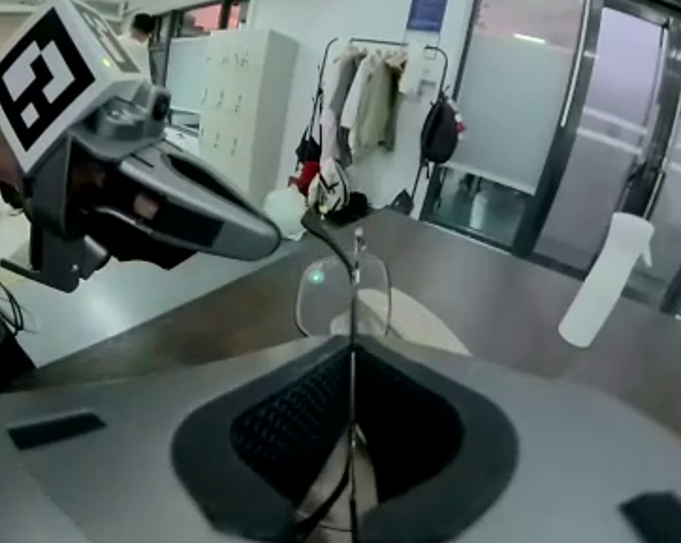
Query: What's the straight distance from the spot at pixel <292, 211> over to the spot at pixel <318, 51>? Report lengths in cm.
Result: 164.4 centimetres
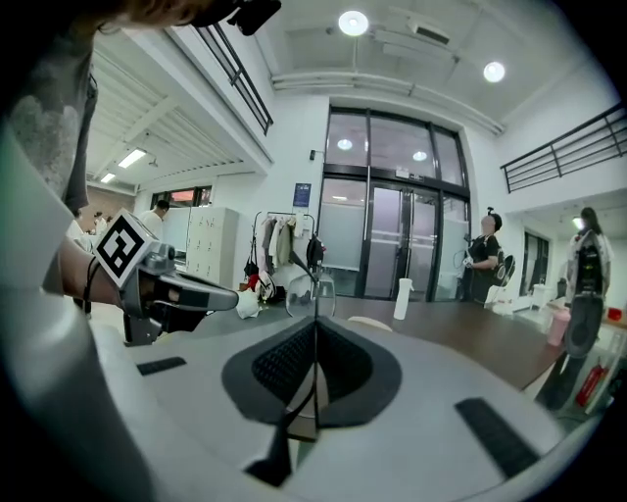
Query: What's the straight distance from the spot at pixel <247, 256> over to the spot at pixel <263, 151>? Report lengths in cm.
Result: 199.6 centimetres
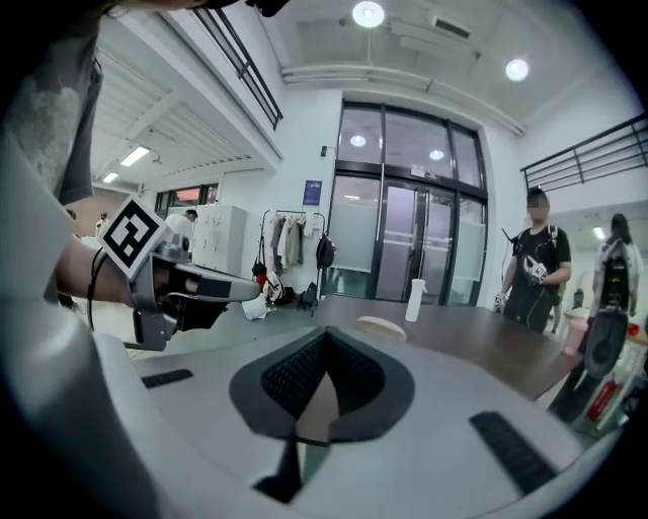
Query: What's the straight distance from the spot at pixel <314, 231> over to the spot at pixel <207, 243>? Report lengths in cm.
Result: 200.8 centimetres
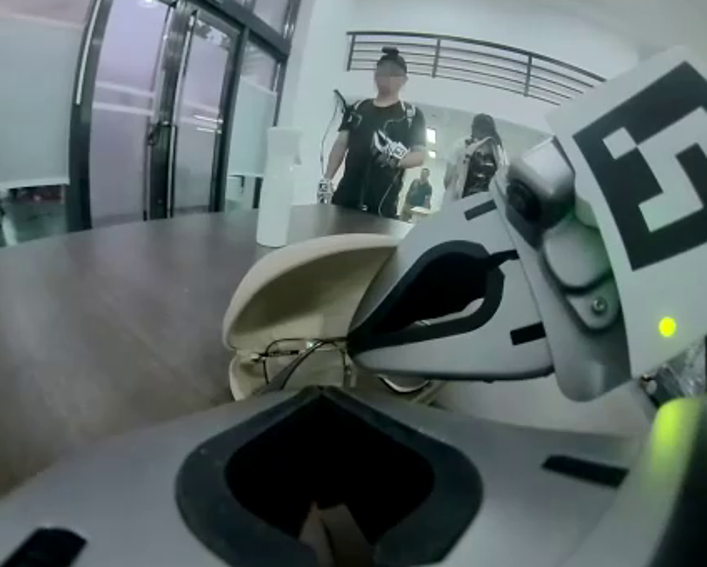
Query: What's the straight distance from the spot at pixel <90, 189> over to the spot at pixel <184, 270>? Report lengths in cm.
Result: 224.8 centimetres
